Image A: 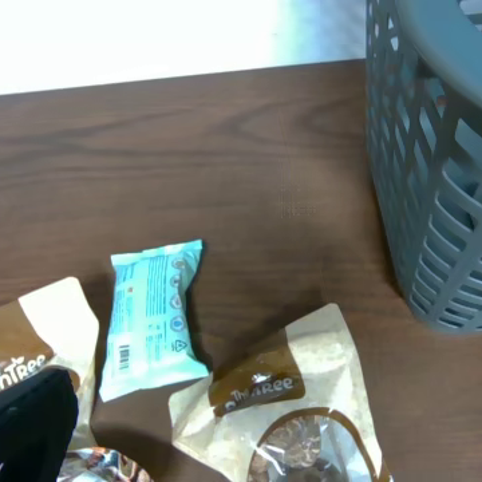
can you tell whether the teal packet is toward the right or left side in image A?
left
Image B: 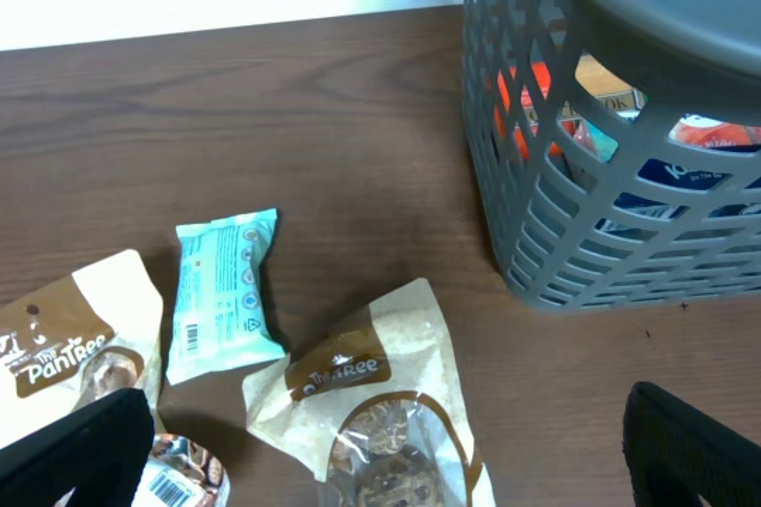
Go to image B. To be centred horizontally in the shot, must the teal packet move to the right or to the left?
right
